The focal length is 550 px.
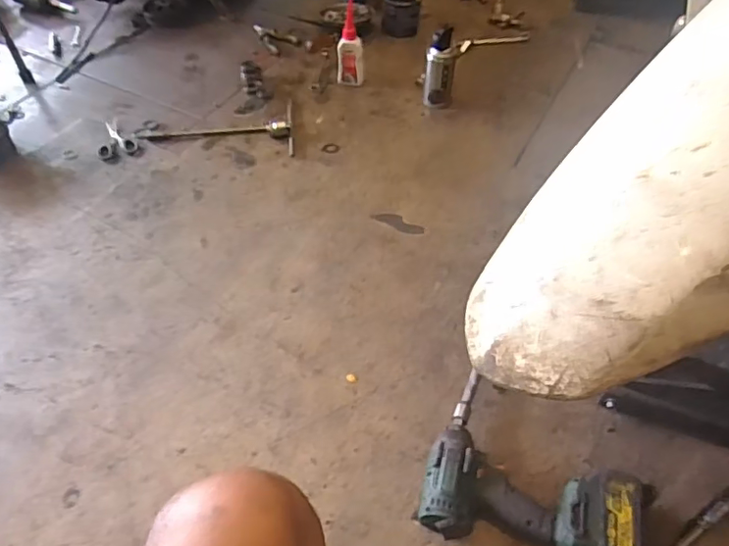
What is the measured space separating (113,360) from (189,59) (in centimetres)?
90.2

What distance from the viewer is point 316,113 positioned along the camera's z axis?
1251 millimetres

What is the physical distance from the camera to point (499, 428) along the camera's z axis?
0.779 meters

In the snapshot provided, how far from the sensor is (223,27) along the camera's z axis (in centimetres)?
152.7

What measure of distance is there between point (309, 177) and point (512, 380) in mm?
945

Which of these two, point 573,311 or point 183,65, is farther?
point 183,65

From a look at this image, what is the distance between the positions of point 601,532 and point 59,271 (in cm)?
91.3

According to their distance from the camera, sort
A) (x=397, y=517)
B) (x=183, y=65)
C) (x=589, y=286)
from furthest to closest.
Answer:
(x=183, y=65), (x=397, y=517), (x=589, y=286)

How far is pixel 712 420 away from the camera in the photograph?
29.80 inches

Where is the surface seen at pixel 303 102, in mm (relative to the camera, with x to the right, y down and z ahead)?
(-140, -394, 1277)

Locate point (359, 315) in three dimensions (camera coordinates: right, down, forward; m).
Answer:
(-0.008, 0.068, 0.894)

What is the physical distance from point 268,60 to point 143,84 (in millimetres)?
309

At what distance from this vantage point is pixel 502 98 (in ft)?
4.390

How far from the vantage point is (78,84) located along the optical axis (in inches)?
53.00

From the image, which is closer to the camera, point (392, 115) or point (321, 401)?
point (321, 401)

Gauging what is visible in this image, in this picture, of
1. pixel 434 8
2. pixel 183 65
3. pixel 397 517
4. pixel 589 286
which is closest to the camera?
pixel 589 286

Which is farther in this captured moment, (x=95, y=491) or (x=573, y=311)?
(x=95, y=491)

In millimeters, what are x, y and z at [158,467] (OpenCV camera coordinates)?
(-276, 260, 741)

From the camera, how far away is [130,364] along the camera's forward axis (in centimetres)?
84.2

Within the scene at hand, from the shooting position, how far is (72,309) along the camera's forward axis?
2.980 feet

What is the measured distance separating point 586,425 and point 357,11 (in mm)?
1228

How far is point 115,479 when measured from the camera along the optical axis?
733mm

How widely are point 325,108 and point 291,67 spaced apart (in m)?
0.215
